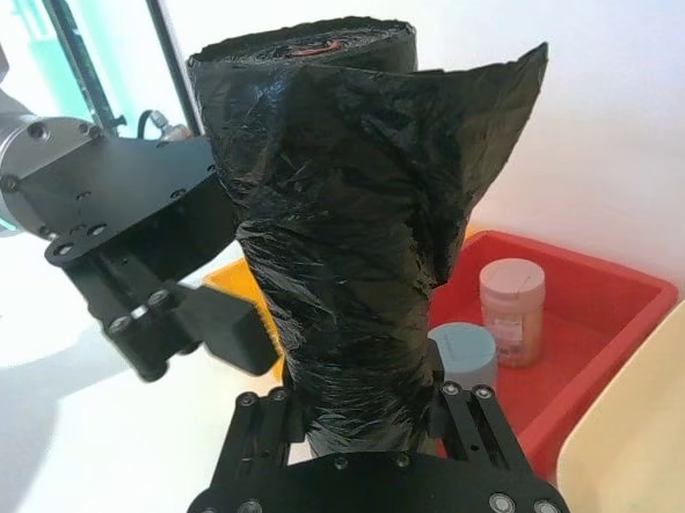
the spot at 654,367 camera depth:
30 centimeters
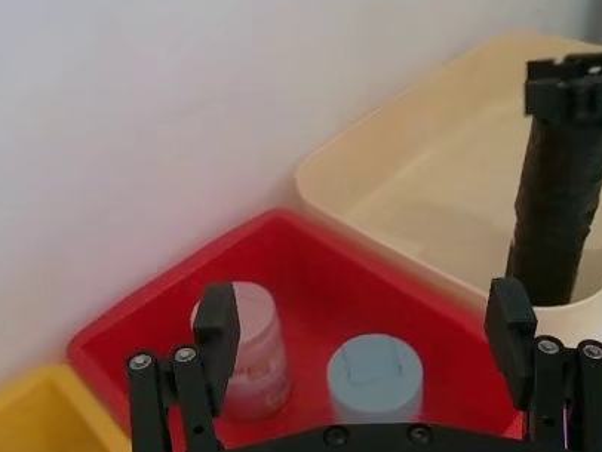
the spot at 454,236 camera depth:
49 centimeters
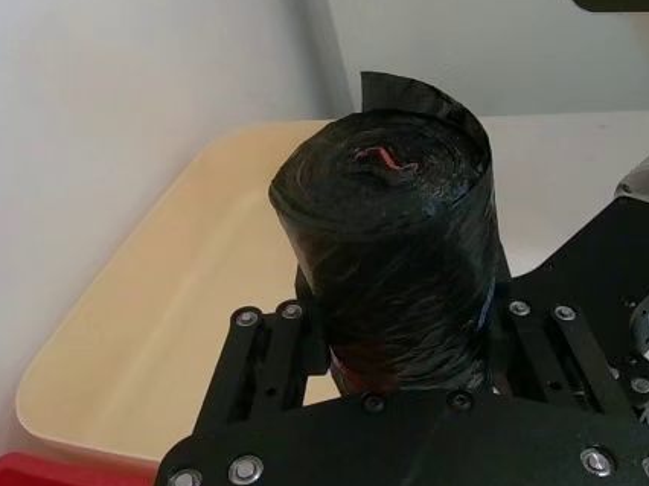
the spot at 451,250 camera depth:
14 centimeters
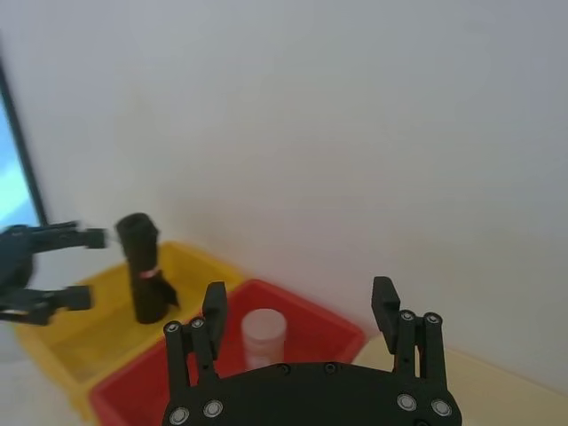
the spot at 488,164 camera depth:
30 centimeters
